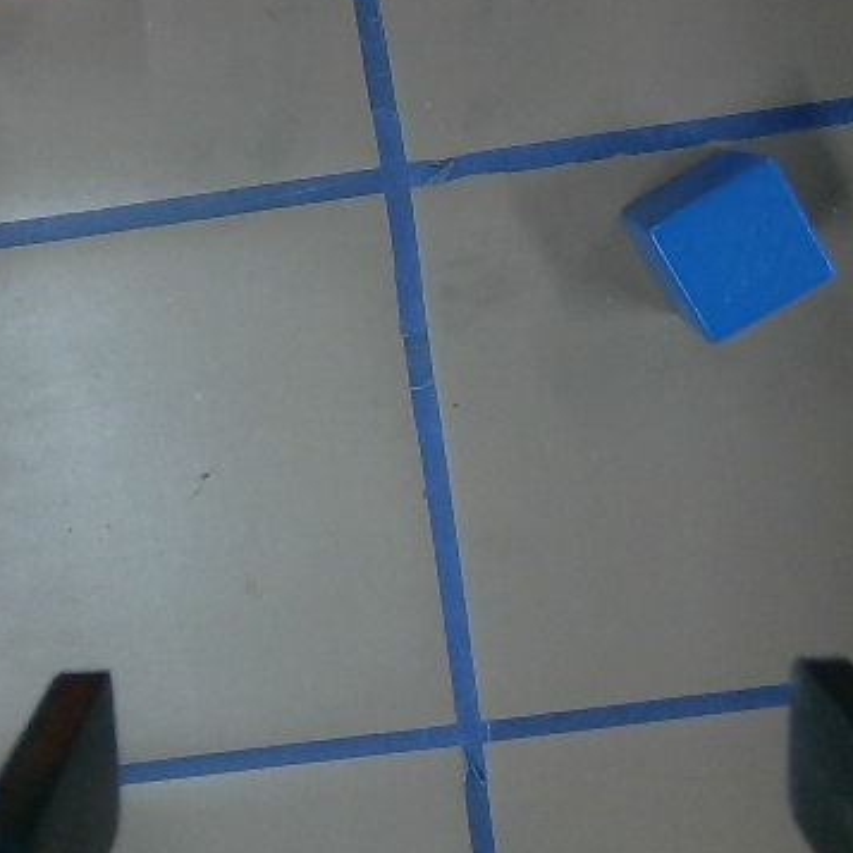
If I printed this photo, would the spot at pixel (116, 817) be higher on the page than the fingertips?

no

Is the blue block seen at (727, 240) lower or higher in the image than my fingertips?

higher

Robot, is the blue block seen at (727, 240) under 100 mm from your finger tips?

no

